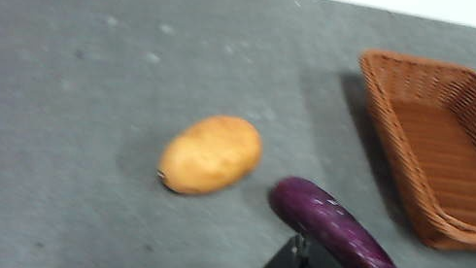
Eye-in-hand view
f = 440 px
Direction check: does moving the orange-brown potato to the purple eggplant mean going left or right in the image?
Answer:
right
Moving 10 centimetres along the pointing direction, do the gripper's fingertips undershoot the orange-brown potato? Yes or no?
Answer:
Yes.
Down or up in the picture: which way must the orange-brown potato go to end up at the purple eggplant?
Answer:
down
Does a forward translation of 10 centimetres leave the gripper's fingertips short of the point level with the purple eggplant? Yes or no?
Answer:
Yes.
